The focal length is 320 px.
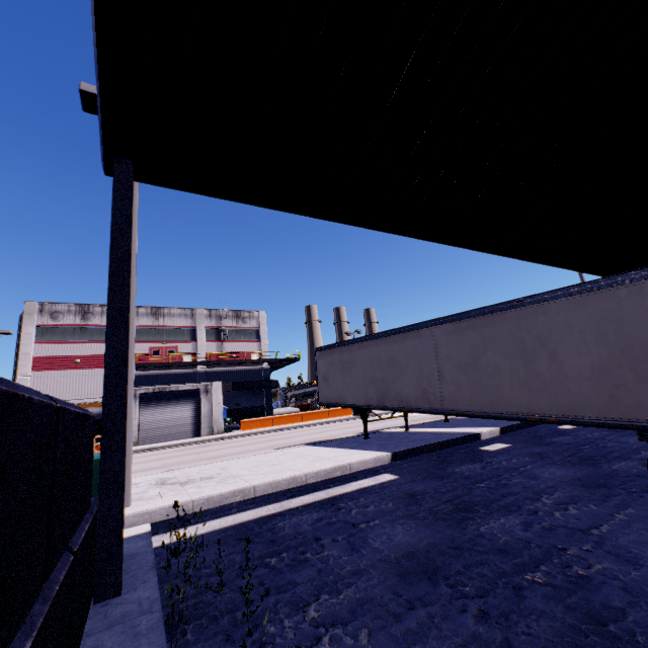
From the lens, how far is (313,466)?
8398 mm

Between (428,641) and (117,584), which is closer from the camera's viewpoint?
(428,641)

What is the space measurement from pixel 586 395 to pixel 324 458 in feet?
21.4

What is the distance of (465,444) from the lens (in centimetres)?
1149

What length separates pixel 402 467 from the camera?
9312 mm

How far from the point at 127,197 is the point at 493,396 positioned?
8.72 m

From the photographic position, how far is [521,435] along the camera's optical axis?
12211 millimetres

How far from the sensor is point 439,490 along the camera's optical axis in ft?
23.5

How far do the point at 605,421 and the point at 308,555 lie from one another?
6002mm

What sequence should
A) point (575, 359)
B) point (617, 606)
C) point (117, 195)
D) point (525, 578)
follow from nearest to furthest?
1. point (617, 606)
2. point (525, 578)
3. point (117, 195)
4. point (575, 359)

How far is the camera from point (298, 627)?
345cm

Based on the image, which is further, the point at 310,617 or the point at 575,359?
the point at 575,359

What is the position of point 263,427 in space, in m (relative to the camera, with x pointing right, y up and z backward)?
(-6.01, -10.36, -32.34)

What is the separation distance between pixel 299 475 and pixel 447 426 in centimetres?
849

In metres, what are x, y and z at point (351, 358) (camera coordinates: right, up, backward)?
(1.17, -1.47, -13.61)

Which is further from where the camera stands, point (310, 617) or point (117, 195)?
point (117, 195)

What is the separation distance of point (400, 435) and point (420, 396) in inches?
121

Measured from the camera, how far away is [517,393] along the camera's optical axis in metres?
7.64

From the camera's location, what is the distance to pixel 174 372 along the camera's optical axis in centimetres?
3725

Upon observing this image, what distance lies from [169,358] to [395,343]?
109 ft

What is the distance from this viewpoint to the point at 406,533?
5.34m

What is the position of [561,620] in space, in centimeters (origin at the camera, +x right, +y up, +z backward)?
(238, -296, -324)

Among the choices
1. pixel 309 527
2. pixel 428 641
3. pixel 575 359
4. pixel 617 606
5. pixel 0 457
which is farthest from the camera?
pixel 575 359
